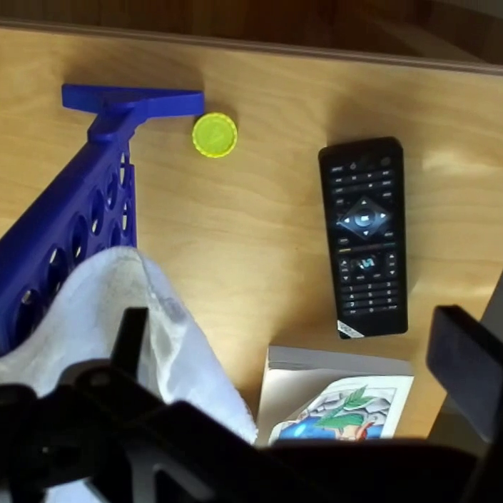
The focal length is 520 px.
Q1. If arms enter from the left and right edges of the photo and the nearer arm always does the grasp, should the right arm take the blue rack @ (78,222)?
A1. No.

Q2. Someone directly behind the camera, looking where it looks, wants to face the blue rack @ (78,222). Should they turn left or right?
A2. Left.

